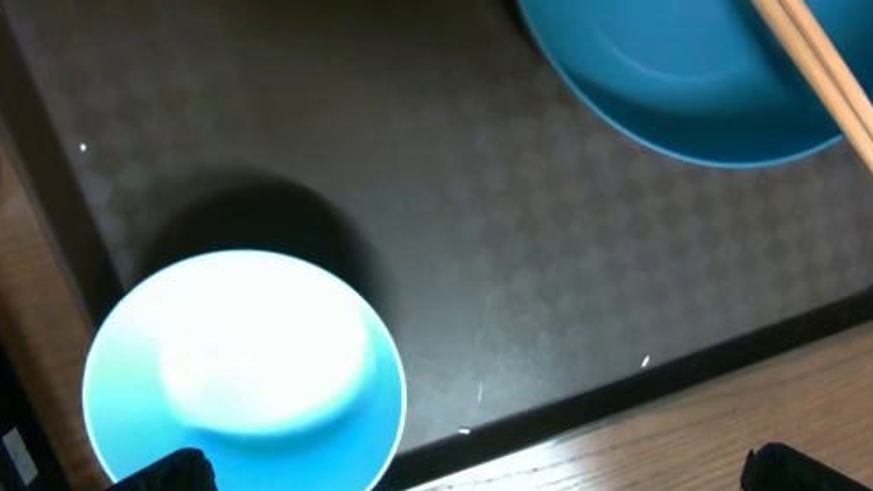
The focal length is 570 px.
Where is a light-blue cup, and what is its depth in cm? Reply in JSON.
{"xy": [243, 368], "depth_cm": 26.0}
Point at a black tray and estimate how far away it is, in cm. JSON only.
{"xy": [328, 90], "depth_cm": 24.9}
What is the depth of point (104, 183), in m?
0.241
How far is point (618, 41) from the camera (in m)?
0.264
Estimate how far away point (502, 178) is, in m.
0.267
